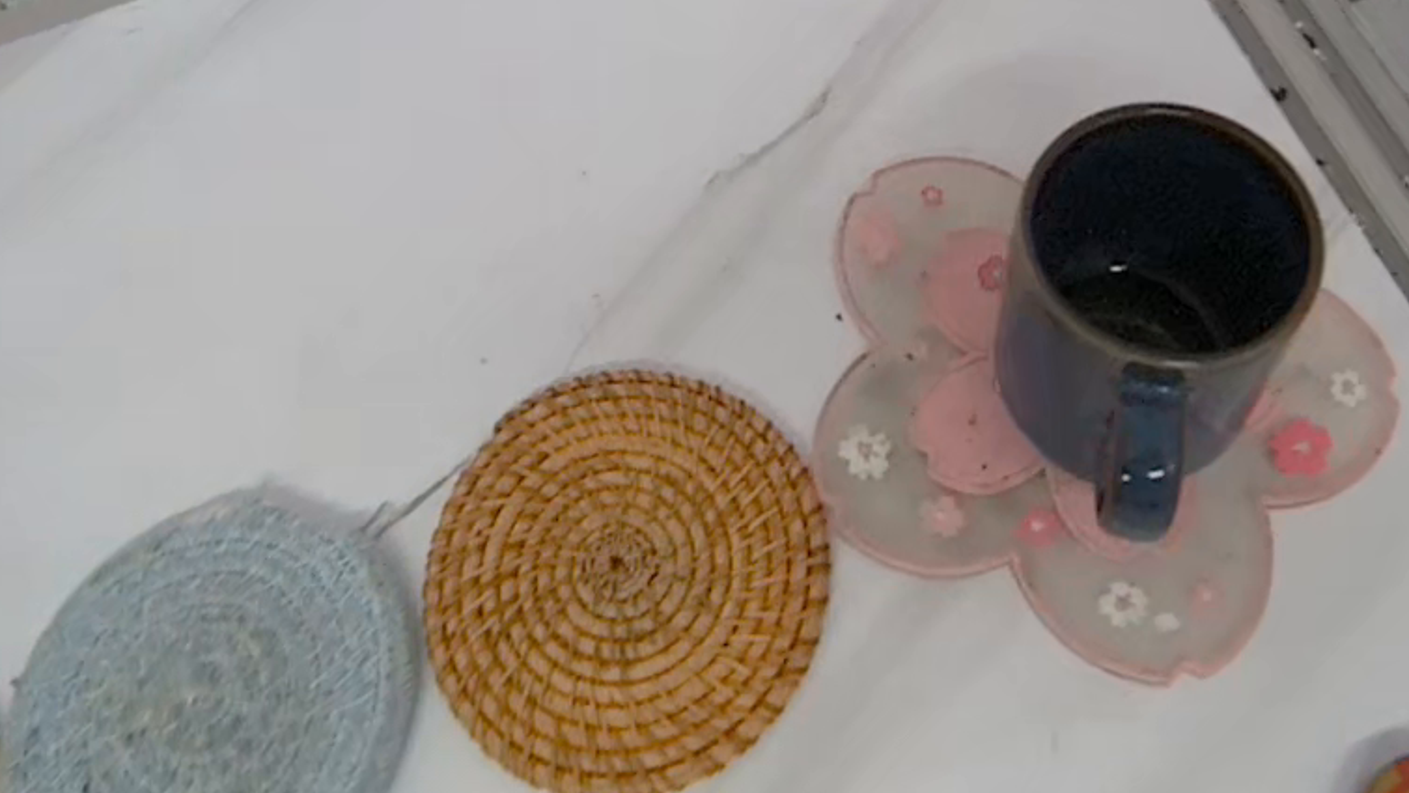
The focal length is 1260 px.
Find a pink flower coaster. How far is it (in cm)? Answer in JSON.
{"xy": [1176, 599], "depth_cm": 31.4}
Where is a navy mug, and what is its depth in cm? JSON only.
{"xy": [1148, 297], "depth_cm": 33.2}
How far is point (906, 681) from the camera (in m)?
0.313
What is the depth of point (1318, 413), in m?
0.331
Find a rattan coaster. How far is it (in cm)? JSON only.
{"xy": [631, 581], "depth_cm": 32.8}
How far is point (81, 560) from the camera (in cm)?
35.3
